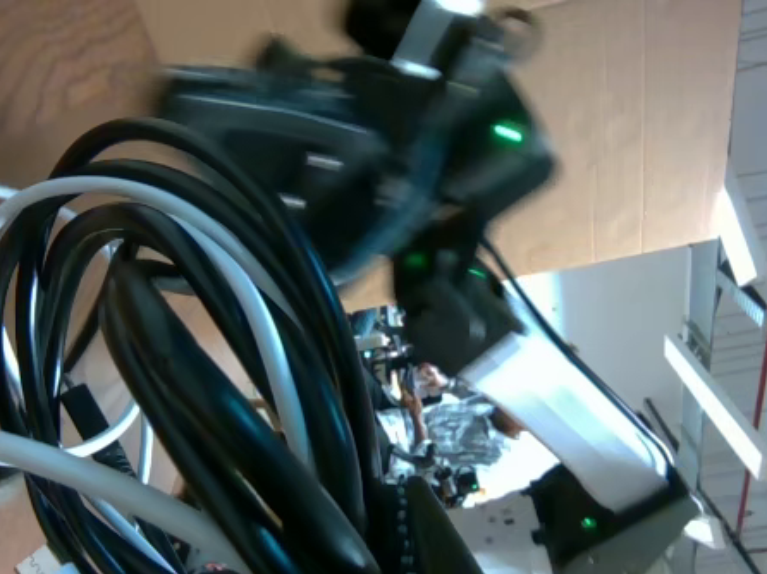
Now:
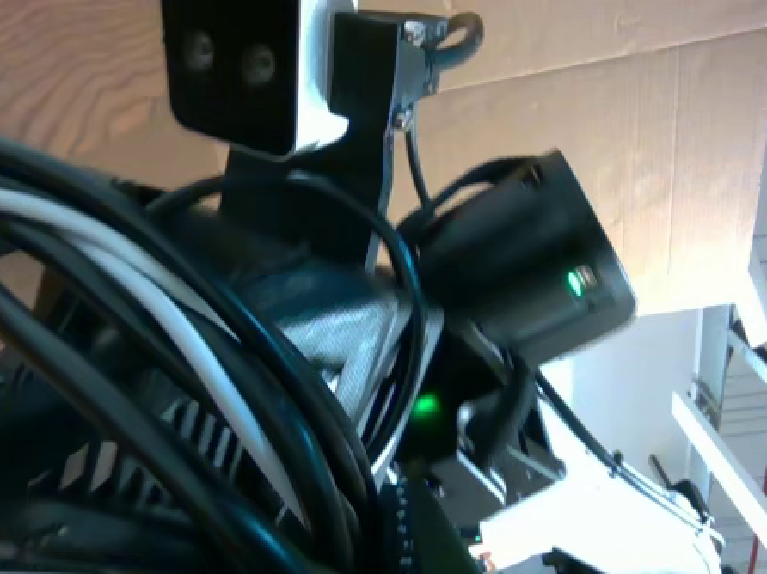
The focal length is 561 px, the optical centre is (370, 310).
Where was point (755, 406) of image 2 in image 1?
[745, 344]
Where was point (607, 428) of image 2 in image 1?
[601, 375]
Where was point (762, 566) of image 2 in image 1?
[754, 497]
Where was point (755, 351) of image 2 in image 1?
[743, 289]
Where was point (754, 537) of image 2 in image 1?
[745, 469]
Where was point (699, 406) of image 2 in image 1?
[690, 347]
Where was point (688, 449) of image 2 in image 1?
[681, 390]
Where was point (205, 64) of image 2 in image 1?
moved
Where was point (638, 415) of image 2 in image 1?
[631, 359]
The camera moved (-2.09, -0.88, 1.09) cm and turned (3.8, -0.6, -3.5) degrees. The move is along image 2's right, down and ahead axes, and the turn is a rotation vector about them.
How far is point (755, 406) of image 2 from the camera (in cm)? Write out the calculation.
Match in image 1: (745, 344)
Lens distortion: small
Without the rotation = (745, 344) rotated by (-3.8, 0.6, 3.5) degrees = (753, 405)
Parallax in x = 753 - 755 = -2 px, too small to triangulate
Estimated depth ≈ 359.9 cm
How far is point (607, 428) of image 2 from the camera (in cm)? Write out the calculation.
Match in image 1: (601, 375)
Lens distortion: small
Without the rotation = (601, 375) rotated by (-3.8, 0.6, 3.5) degrees = (605, 428)
Parallax in x = 605 - 607 = -2 px, too small to triangulate
Estimated depth ≈ 417.4 cm
